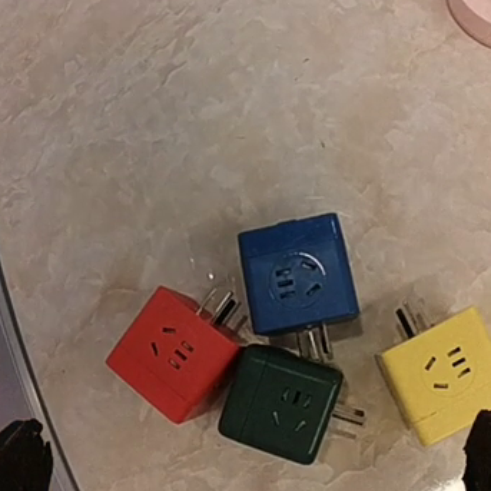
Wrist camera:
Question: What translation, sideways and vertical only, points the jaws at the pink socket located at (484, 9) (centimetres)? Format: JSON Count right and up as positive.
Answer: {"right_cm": 17.8, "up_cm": 6.9}

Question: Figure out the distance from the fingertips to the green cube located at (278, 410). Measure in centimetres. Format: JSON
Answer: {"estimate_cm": 17.5}

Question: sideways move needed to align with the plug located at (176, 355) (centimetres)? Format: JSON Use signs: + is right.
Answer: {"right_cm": -4.1}

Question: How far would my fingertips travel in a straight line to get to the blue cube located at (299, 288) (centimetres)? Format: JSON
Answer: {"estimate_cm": 18.0}

